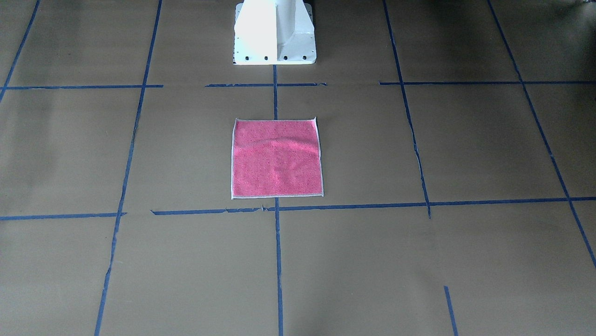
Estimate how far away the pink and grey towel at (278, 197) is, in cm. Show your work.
Edge pixels: (232, 199), (324, 195)
Real size ~ 24.3 cm
Size in the image = sqrt((324 - 232)**2 + (199 - 195)**2) = 92 px
Focal length ~ 320 px
Depth = focal length * real size / size in the image = 320 * 24.3 / 92 = 84.5 cm
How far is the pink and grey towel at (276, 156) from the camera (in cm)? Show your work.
Edge pixels: (232, 158), (321, 155)
Real size ~ 24.5 cm
Size in the image = sqrt((321 - 232)**2 + (158 - 155)**2) = 89 px
Depth = focal length * real size / size in the image = 320 * 24.5 / 89 = 88.1 cm
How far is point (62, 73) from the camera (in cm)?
97.7
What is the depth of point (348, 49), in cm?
107.0
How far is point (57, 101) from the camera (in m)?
0.943
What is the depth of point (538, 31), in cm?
113.9
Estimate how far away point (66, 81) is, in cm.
96.7
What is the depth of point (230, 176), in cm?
86.3
